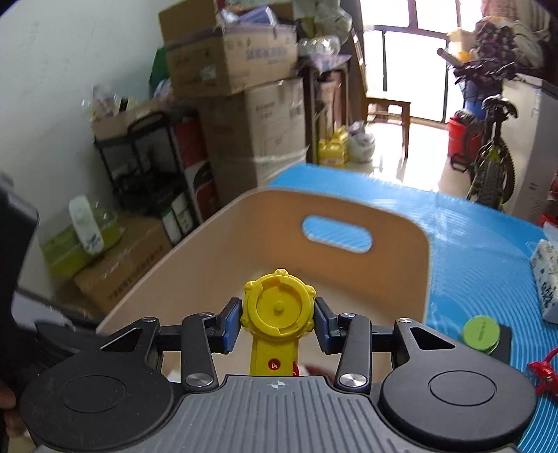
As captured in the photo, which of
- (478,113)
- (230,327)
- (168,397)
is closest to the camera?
(168,397)

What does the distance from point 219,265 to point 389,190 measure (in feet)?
1.241

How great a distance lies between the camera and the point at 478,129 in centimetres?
101.1

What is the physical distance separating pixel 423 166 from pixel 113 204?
190.6cm

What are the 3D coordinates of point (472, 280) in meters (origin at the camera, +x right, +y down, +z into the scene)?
(0.275, 0.050, 0.291)

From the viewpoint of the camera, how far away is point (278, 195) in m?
0.284

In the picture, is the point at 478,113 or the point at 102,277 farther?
the point at 478,113

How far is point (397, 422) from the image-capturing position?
4.2cm

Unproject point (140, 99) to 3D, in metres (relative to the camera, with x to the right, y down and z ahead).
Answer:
(-0.683, -0.726, 1.017)

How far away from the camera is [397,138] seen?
1.979m

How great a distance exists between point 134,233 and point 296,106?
0.828 m

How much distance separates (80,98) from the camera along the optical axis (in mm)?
732

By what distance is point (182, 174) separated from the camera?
985mm

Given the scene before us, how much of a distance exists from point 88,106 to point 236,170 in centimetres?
67.6

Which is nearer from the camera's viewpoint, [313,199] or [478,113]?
[313,199]

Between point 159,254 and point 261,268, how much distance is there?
72.3 cm

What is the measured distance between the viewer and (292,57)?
86.1 centimetres

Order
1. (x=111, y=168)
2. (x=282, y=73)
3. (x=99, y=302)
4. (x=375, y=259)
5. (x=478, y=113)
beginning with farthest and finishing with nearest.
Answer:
(x=478, y=113), (x=111, y=168), (x=282, y=73), (x=99, y=302), (x=375, y=259)

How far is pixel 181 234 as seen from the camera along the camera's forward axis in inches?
42.82

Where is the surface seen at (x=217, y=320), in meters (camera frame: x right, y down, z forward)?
(-0.025, 0.031, 0.101)

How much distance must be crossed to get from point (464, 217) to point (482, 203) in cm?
13.8

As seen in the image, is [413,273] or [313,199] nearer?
[413,273]

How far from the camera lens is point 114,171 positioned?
37.87 inches
